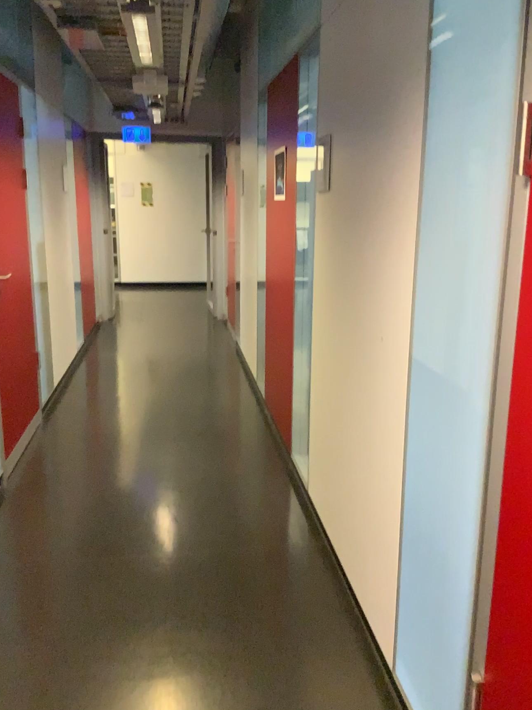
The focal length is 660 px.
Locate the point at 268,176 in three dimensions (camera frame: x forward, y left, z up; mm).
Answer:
(3800, -12, 1030)

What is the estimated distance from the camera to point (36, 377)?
4.01 metres

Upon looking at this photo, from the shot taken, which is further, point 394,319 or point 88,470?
point 88,470

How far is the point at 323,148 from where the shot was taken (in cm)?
267

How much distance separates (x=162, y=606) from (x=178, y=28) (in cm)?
292

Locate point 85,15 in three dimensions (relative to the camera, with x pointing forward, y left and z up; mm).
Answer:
(3292, 902, 1696)

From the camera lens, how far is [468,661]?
1.42 metres

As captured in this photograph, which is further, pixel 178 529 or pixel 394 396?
pixel 178 529

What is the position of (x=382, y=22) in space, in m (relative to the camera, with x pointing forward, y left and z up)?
(1.87, -0.33, 0.95)

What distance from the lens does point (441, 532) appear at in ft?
5.28

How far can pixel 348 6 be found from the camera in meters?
2.25

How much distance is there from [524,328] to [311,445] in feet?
6.74

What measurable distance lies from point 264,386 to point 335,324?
1.57m

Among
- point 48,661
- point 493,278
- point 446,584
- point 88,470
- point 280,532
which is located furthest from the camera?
point 88,470

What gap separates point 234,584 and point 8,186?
2.28 metres

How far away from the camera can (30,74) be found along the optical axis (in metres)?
4.33

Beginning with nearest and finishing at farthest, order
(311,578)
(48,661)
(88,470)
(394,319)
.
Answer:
(394,319) → (48,661) → (311,578) → (88,470)

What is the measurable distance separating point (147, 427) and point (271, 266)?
1.30 m

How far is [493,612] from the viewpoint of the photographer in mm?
1344

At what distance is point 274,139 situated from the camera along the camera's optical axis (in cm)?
365

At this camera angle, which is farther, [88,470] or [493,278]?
[88,470]

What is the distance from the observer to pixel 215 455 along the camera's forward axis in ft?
12.5

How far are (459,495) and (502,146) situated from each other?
2.45ft
